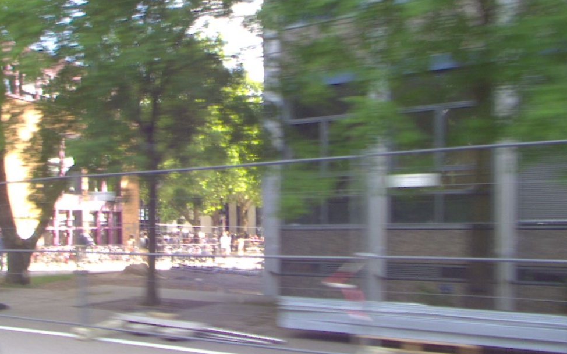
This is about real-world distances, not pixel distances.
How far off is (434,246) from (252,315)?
19.9ft

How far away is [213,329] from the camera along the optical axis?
702 cm

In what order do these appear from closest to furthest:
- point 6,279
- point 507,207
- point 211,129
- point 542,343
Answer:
1. point 542,343
2. point 211,129
3. point 507,207
4. point 6,279

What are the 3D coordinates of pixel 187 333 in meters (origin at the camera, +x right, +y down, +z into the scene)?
(-1.13, 1.78, 6.55)

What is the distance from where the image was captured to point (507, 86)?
19.1 ft

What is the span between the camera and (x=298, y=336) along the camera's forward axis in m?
6.98

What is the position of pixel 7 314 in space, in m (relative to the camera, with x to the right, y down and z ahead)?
(-4.35, 2.06, 8.37)

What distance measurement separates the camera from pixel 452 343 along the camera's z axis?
612cm

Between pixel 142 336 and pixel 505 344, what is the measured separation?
402 cm

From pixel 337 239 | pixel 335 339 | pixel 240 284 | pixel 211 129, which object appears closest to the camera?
pixel 335 339

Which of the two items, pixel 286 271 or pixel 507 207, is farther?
pixel 286 271

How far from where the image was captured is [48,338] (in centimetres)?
666

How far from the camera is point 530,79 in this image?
18.6 feet

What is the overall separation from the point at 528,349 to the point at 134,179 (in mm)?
4618

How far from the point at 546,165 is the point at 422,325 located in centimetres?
192

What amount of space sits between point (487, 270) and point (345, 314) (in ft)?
7.42

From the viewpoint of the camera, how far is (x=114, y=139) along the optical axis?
7227 mm

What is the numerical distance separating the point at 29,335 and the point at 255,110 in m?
4.02

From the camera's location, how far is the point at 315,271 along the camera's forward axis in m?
14.5

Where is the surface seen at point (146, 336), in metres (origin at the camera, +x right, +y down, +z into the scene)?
(-1.69, 1.90, 6.78)

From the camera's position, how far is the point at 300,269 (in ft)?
48.4

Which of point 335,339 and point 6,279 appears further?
point 6,279
